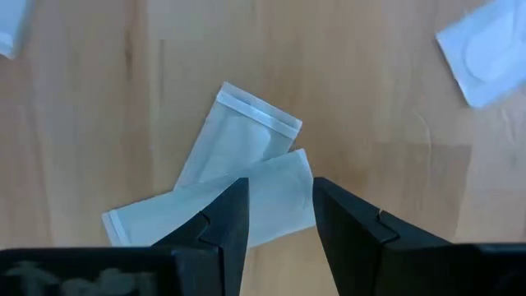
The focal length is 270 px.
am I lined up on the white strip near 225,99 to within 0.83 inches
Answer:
Nope
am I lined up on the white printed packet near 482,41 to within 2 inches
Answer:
Nope
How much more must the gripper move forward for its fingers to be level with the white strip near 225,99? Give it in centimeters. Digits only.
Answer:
0.8
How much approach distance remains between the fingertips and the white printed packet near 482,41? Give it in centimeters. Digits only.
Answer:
1.5
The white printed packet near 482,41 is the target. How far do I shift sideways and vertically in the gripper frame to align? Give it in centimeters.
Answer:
right: 7.5; up: 5.8
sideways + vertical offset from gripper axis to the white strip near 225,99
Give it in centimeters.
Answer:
left: 2.5; up: 3.6
